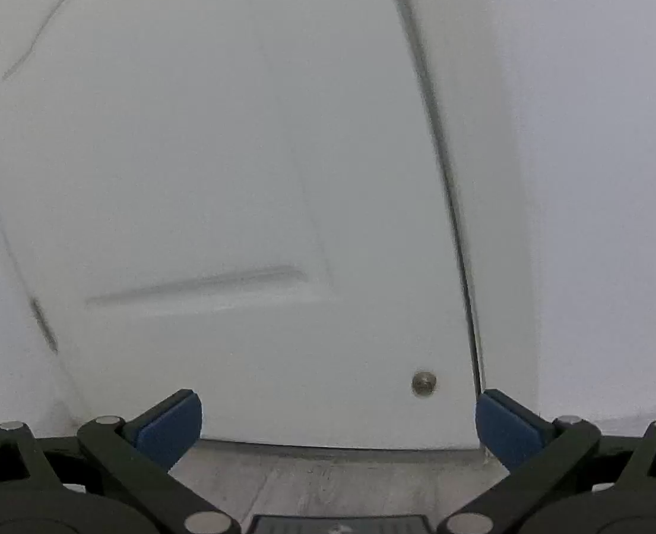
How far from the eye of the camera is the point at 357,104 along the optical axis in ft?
1.499

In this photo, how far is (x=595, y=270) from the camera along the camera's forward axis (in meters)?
0.468

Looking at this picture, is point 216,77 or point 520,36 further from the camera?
point 216,77

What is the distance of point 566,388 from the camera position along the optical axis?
54.4 centimetres

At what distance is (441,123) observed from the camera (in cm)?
44.8

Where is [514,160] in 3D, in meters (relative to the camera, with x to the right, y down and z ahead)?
(0.203, -0.118, 0.444)

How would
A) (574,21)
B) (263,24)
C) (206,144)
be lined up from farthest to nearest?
(206,144) → (263,24) → (574,21)

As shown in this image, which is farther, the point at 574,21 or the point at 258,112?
the point at 258,112

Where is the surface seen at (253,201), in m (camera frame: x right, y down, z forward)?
(-0.093, -0.082, 0.544)

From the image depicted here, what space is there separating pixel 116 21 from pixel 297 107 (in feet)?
0.976

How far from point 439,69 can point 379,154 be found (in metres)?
0.115

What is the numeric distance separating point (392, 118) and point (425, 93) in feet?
0.149

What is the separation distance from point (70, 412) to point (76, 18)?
2.728 feet

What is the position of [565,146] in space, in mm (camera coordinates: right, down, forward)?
(258, -133, 421)

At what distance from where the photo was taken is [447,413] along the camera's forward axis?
608 mm

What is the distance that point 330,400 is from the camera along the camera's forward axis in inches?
25.91

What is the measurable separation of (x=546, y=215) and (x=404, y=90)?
0.697ft

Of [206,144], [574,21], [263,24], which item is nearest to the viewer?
[574,21]

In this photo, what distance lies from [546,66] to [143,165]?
0.518m

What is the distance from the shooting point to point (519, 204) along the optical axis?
46.3 centimetres

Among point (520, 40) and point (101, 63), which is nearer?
point (520, 40)

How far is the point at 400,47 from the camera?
419mm

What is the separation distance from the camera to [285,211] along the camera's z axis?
0.538m
